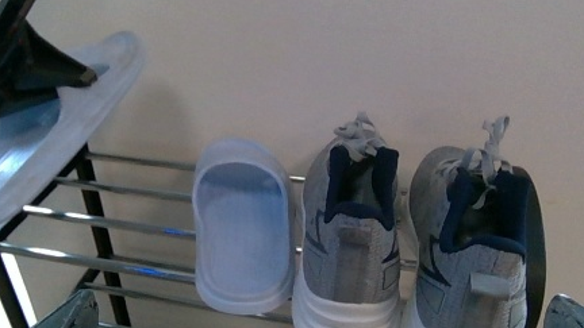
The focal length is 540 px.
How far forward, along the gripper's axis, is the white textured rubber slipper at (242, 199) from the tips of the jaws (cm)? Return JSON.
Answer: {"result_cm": 32.9}
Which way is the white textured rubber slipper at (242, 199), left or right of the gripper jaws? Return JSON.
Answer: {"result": "left"}
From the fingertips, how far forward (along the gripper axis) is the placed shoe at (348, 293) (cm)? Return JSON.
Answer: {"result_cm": 21.2}
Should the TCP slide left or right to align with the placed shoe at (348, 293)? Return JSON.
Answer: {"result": "right"}
